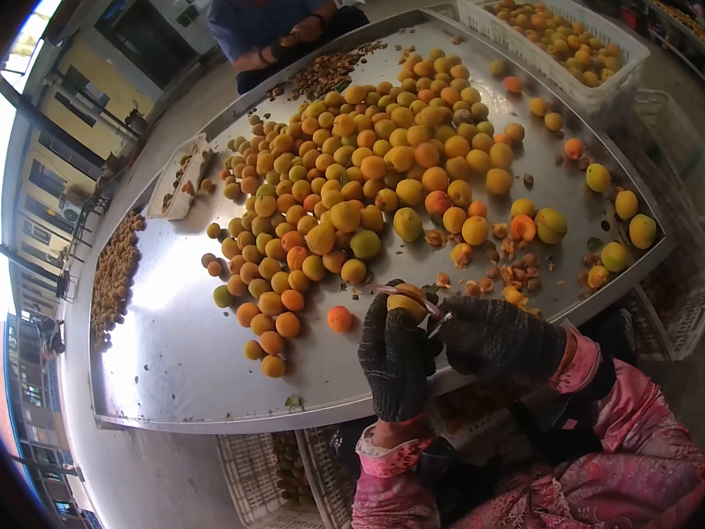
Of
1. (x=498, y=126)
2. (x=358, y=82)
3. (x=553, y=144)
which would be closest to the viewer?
(x=553, y=144)

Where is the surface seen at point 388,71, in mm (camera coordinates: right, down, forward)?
(88, -519, 592)

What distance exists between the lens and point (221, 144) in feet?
2.627

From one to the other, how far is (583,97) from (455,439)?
0.763 meters

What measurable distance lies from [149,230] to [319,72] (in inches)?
34.18

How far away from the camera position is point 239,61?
0.710m

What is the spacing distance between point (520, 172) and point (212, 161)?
2.947 feet

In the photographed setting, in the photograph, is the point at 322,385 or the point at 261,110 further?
the point at 261,110

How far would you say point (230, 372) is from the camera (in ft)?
1.620

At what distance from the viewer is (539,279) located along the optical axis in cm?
32.7

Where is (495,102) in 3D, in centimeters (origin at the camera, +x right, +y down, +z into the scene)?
(29.7, -33.9, 43.5)

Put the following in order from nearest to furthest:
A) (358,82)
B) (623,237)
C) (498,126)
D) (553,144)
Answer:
(623,237) → (553,144) → (498,126) → (358,82)

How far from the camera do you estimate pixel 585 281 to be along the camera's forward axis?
0.955 feet

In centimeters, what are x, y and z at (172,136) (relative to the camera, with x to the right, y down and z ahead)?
(-180.6, -122.0, 200.9)

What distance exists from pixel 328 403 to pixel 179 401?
0.449 meters

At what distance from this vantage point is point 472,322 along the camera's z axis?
0.711ft

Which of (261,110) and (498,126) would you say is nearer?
(498,126)

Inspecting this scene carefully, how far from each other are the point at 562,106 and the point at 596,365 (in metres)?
0.479

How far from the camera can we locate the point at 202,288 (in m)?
0.605

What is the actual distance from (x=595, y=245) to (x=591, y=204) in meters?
0.075

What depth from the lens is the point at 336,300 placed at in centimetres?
47.4

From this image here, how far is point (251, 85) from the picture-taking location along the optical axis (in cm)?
76.4

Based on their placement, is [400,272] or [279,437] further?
[279,437]
